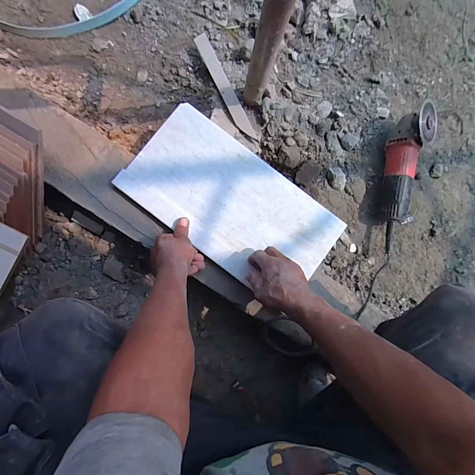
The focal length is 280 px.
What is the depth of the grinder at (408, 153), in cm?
65.2
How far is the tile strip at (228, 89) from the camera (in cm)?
63.4
